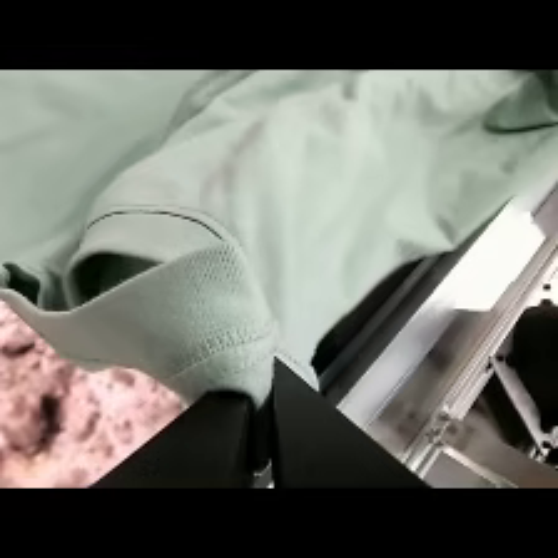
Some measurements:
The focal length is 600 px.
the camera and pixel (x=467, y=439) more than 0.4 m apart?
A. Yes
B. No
A. Yes
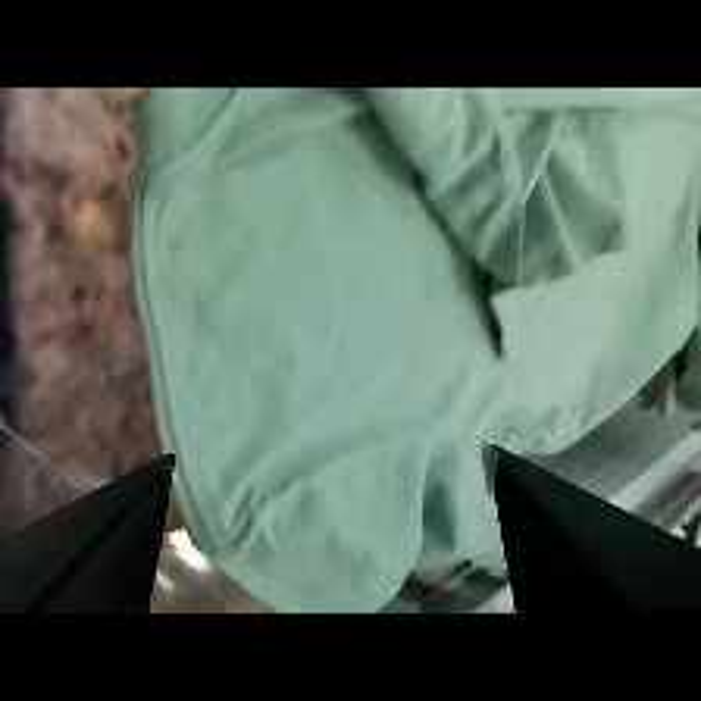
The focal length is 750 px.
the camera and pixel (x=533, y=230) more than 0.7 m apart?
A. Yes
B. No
B. No
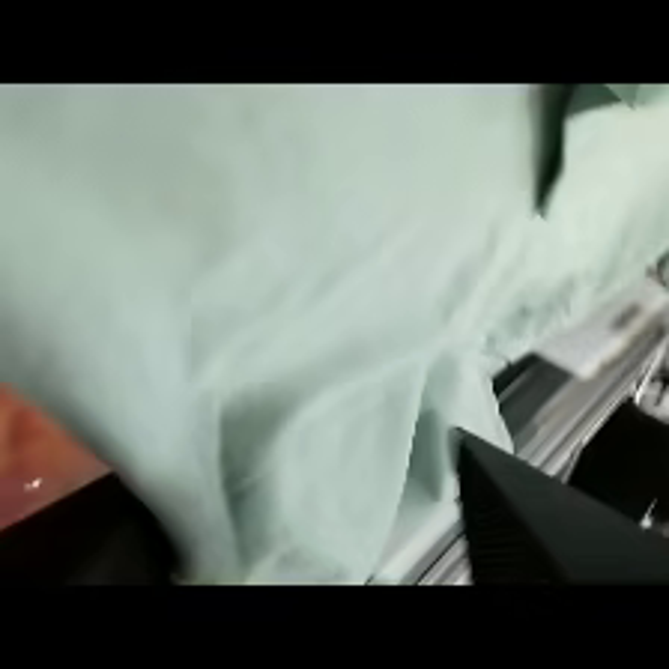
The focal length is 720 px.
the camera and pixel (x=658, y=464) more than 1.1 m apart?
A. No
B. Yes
A. No
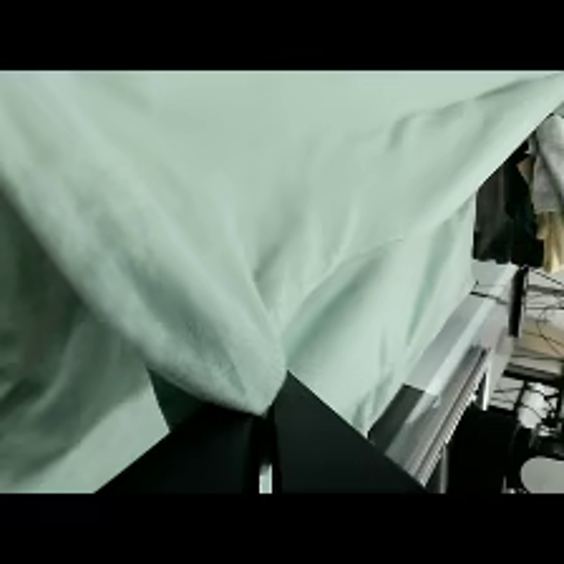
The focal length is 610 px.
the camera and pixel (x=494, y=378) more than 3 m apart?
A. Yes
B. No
B. No
